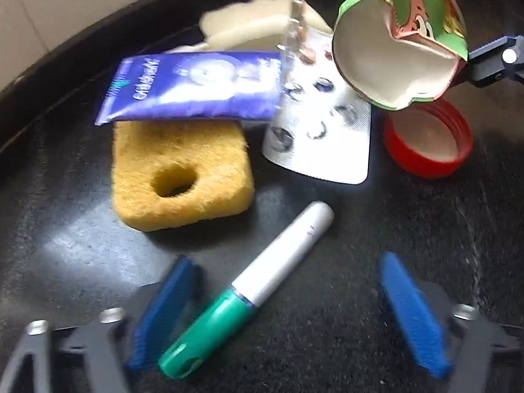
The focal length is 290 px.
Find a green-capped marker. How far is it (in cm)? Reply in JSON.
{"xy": [247, 292], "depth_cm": 10.5}
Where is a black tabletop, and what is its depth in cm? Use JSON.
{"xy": [495, 252], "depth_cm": 11.9}
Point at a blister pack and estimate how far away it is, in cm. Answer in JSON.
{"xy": [322, 125], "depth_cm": 12.0}
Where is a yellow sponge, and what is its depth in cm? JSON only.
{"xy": [181, 177], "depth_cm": 12.2}
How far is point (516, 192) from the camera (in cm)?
13.4
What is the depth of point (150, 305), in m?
0.08
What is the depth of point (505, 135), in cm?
15.6
